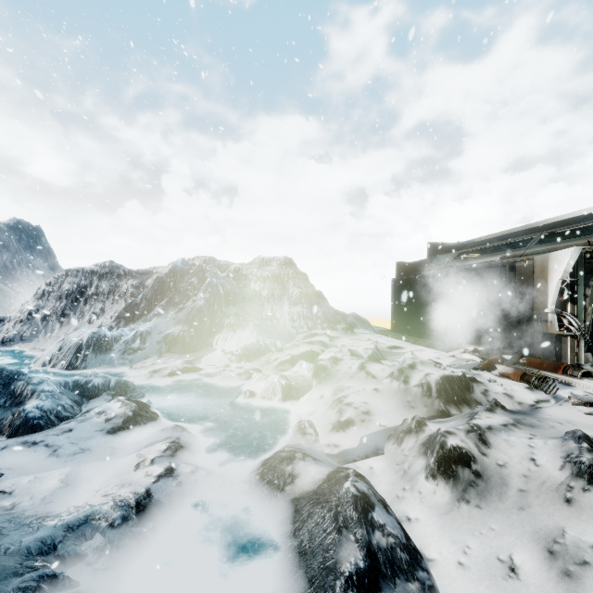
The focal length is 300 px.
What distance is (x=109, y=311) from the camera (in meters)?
18.5

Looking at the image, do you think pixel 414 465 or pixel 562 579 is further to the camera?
pixel 414 465

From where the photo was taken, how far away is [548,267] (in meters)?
7.03

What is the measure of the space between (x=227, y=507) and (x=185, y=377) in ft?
22.0

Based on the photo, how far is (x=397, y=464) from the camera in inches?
177

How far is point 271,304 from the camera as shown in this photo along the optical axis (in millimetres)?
18000

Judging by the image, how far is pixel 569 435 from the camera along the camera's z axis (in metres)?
3.61

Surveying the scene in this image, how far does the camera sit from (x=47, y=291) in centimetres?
1880

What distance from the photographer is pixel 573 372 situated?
20.2 feet

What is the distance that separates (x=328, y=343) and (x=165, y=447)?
8.16m

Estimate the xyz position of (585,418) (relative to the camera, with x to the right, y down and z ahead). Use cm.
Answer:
(480, 203, 493)

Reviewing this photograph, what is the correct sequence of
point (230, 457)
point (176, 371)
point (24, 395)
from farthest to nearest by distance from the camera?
point (176, 371) > point (24, 395) > point (230, 457)

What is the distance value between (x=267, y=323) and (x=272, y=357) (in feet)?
17.1

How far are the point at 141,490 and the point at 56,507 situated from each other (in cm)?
103

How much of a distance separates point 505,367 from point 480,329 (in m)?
2.84

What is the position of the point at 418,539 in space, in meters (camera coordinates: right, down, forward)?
(1.36, 2.72, 3.32)

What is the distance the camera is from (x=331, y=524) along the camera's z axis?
10.1 feet

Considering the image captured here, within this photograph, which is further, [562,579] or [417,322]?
[417,322]

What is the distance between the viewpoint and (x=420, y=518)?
3.54 m

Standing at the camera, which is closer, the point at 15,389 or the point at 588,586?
the point at 588,586

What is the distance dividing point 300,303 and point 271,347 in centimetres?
478

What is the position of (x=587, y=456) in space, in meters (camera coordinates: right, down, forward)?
(3.11, 1.71, 3.17)

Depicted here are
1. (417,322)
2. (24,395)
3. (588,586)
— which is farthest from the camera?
(417,322)
